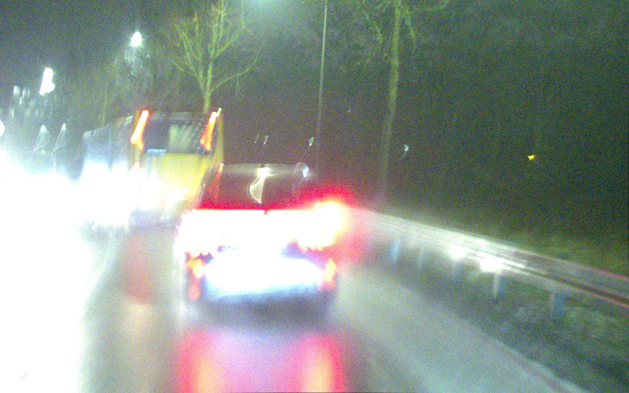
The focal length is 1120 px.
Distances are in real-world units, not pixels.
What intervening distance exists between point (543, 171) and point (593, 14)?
9.50m

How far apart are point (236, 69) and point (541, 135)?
13.2 m

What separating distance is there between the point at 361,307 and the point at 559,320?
2.02 metres

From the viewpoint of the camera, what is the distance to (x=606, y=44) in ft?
157

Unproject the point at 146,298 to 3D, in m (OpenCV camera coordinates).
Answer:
(-1.66, 1.06, 11.21)

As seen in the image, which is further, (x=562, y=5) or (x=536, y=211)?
(x=562, y=5)

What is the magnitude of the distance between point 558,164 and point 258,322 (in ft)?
98.7

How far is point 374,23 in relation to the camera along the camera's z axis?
77.0ft

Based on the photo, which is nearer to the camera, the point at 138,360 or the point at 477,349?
the point at 138,360

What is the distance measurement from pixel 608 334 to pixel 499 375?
2.13 meters

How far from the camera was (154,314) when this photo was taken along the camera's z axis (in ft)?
36.9

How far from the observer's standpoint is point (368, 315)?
11.6 meters

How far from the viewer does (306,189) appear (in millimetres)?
11551

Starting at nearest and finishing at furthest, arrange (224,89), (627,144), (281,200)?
1. (281,200)
2. (627,144)
3. (224,89)

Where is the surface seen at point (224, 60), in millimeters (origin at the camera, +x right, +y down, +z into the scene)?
(-3636, -5425, 46521)

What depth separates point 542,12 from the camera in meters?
47.1

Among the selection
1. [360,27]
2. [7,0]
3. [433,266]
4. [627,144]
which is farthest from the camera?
[627,144]

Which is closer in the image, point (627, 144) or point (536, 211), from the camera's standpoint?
point (627, 144)

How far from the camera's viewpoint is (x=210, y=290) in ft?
37.3

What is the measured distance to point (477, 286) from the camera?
1476 centimetres

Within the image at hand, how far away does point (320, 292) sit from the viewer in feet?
37.6

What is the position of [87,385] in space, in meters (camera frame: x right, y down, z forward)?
(-1.65, 1.41, 8.25)

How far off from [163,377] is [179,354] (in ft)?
3.02
